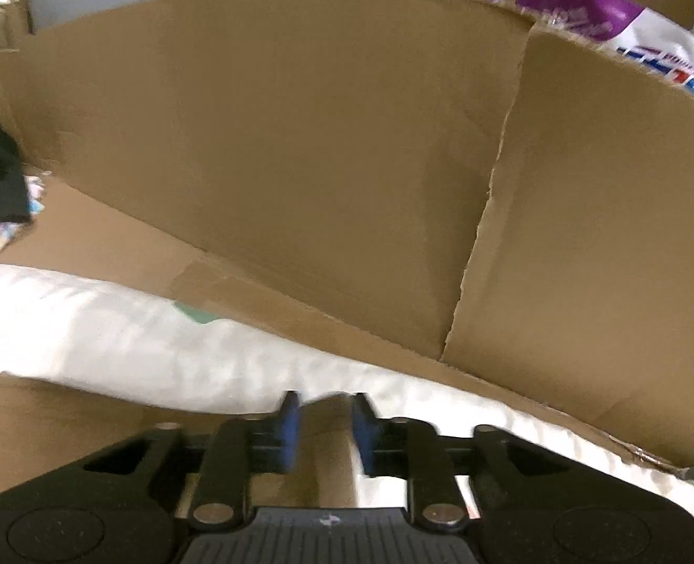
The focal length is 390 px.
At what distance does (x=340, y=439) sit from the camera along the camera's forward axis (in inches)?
7.53

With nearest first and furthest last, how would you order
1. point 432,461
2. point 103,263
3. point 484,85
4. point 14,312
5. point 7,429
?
1. point 432,461
2. point 484,85
3. point 7,429
4. point 14,312
5. point 103,263

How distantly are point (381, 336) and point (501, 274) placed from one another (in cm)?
10.9

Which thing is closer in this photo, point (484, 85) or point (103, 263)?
point (484, 85)

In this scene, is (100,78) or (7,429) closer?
(7,429)

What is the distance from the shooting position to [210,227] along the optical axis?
0.298m

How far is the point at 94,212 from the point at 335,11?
1.175ft

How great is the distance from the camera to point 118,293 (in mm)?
259

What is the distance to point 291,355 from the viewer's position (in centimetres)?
23.4

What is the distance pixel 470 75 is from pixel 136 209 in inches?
13.18

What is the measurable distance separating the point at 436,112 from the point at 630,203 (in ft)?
0.282

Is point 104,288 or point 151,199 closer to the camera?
point 104,288

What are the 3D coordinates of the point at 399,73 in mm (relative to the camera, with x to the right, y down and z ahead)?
(23, -89, 150)

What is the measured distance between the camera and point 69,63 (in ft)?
0.842

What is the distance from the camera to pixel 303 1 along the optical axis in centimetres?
14.7

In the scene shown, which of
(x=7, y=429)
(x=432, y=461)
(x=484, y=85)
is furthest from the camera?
(x=7, y=429)

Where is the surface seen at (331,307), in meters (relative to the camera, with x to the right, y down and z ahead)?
(-0.011, 0.018, 0.273)

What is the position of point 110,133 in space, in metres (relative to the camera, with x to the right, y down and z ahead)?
(-0.214, -0.141, 0.294)

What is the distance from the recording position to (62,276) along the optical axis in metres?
0.273

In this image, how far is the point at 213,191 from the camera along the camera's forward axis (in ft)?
0.884

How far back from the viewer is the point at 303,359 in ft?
0.764

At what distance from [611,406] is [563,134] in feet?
0.541

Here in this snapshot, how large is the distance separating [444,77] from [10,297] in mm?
359
